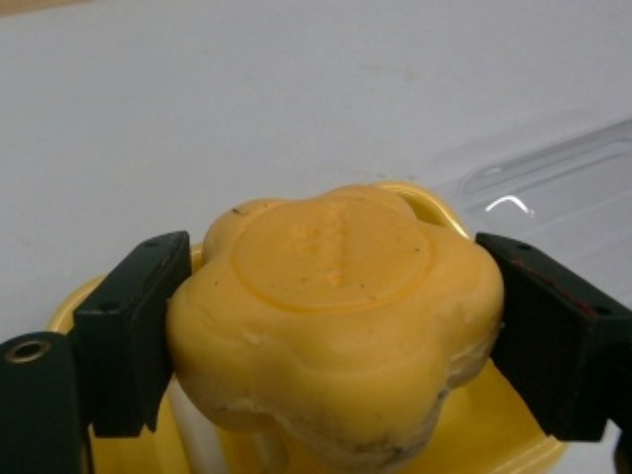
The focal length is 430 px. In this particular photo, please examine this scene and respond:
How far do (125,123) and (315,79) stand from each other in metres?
0.097

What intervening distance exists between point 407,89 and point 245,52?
89 mm

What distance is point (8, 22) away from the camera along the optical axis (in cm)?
22.3

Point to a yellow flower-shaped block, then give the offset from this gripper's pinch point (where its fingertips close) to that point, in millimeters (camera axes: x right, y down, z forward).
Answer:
(334, 318), offset (0, 6, -47)

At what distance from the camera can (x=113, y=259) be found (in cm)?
15.9

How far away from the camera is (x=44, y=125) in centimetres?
18.9

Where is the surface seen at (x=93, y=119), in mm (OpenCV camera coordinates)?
(-105, -55, 194)

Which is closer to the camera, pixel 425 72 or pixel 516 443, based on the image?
pixel 516 443

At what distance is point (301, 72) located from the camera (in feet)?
0.737

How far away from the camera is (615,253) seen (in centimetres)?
18.5

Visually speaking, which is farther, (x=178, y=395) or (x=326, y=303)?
(x=178, y=395)

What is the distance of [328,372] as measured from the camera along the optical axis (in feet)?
0.201

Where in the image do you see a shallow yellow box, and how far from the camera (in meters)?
(504, 445), 0.111 meters

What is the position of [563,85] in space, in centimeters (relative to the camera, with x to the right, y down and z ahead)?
(13.3, -8.2, 23.9)

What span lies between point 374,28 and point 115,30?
0.147 meters

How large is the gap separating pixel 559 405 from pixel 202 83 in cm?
20.1

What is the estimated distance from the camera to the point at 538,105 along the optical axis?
0.229 meters

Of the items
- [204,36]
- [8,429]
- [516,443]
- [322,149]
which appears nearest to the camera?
[8,429]

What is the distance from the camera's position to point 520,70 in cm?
24.3
